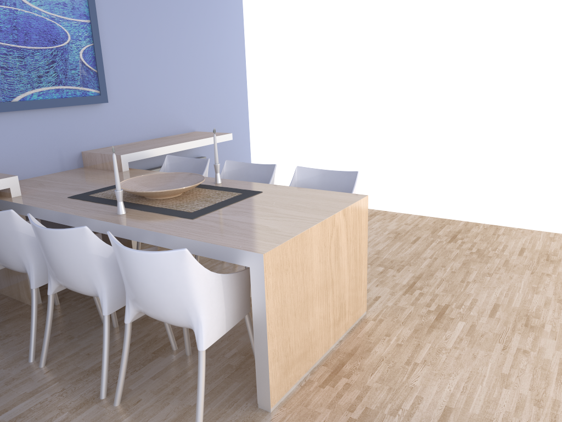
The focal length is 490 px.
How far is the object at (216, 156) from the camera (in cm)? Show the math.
Edge pixels: (214, 129), (218, 184)
Physical span ≈ 34.5 cm
Span in the image = √((218 − 214)² + (184 − 129)²) = 55 px
Depth = focal length × physical span ÷ span in the image = 490 × 34.5 ÷ 55 = 307.4 cm
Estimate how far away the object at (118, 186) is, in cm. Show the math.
Edge pixels: (113, 146), (121, 214)
Physical span ≈ 34.4 cm
Span in the image = √((121 − 113)² + (214 − 146)²) = 68 px
Depth = focal length × physical span ÷ span in the image = 490 × 34.4 ÷ 68 = 247.9 cm
